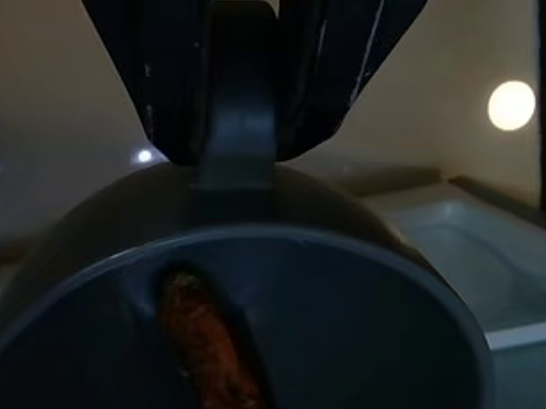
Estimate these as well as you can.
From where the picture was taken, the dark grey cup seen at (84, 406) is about 17.2 cm away.
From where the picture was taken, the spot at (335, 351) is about 18.1 cm away.
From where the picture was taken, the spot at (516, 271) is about 56.6 cm away.
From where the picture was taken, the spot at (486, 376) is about 13.6 cm away.
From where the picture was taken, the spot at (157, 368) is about 18.8 cm away.
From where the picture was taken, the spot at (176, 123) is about 8.8 cm away.
